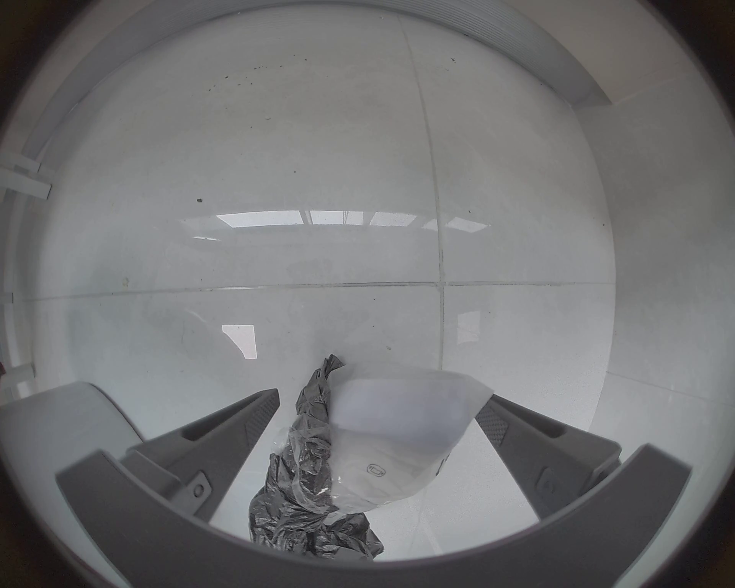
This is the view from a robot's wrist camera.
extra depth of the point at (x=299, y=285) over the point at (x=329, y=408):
4 cm
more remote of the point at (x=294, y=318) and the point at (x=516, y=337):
the point at (x=516, y=337)
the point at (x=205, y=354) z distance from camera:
11 cm
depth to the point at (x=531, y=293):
17 cm
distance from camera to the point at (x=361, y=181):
13 cm
